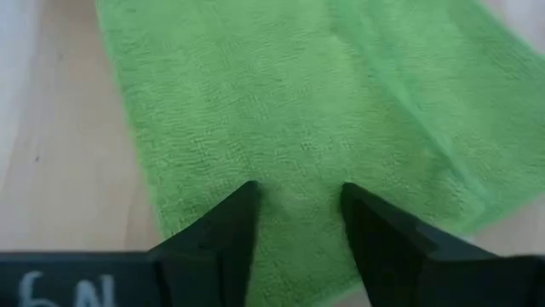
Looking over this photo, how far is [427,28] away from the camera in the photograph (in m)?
0.137

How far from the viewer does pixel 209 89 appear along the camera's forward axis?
0.401 feet

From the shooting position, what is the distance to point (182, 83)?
0.123 metres

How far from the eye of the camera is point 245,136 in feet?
0.382

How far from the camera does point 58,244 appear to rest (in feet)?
0.329

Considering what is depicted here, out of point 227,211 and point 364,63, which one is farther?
point 364,63

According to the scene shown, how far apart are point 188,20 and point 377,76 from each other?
0.094m

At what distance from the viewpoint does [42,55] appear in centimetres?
12.1

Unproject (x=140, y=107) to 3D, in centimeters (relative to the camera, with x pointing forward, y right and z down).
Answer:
(11.9, -5.7, -2.0)

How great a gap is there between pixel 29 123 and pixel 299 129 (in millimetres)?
111

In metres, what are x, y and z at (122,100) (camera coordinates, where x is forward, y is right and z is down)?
(0.120, -0.065, -0.023)

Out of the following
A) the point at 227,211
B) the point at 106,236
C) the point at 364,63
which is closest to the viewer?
the point at 227,211

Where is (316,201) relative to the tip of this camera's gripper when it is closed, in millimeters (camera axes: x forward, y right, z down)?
(2, 7, 1)

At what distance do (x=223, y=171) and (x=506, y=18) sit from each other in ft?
0.549

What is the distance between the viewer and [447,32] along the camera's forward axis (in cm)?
13.7

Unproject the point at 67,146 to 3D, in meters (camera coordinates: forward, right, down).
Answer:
(0.111, -0.083, -0.003)

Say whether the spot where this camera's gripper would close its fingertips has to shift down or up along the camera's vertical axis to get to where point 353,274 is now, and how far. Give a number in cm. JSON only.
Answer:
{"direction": "down", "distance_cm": 2.8}

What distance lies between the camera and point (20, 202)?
10.3 centimetres

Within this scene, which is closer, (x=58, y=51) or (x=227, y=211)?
(x=227, y=211)

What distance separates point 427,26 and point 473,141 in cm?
6.2

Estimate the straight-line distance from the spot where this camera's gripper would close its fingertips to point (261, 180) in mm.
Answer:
17

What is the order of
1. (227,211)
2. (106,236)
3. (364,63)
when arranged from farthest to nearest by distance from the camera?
(364,63) → (106,236) → (227,211)

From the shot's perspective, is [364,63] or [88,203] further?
[364,63]

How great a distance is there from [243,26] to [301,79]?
0.039 meters

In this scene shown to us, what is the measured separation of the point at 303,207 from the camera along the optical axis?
11.0 centimetres

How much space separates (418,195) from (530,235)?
0.160 feet

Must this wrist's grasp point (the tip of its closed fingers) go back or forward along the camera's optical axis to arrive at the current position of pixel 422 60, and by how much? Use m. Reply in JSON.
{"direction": "forward", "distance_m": 0.023}
